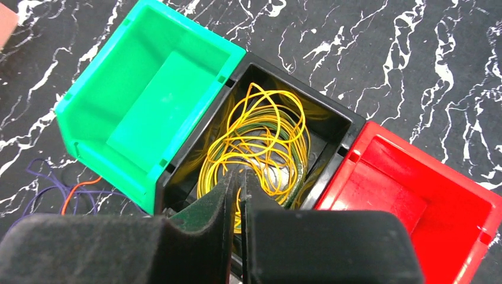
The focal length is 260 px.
Assuming the red plastic bin at pixel column 391, row 180 does not move, does the gripper need to slide leftward to line up with it? (yes/no)
Answer:
no
If the robot picked up the green plastic bin at pixel column 133, row 106, which horizontal direction would it need to carry it to reach the red plastic bin at pixel column 391, row 180?
Answer:
right
Moving the red plastic bin at pixel column 391, row 180 toward the green plastic bin at pixel column 133, row 106: up or down, as seen in the picture?
Answer:
up
